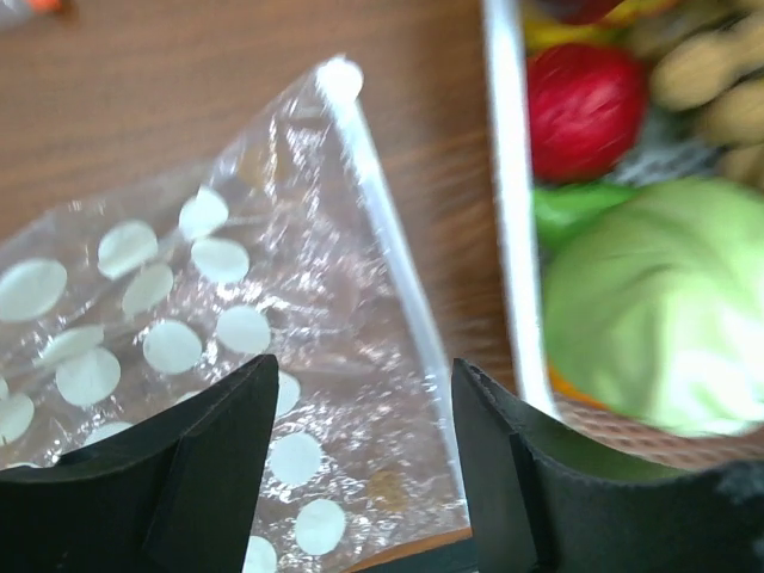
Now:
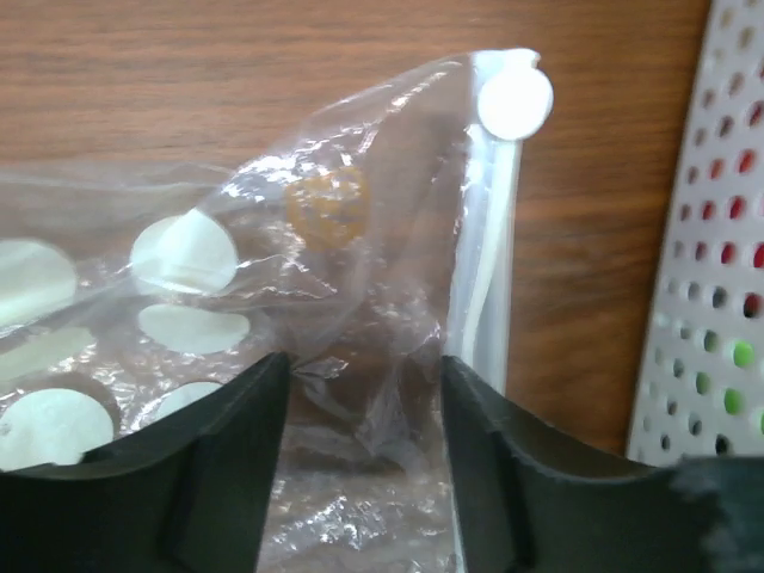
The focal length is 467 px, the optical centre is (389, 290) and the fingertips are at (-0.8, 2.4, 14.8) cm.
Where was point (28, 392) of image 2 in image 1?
[146, 316]
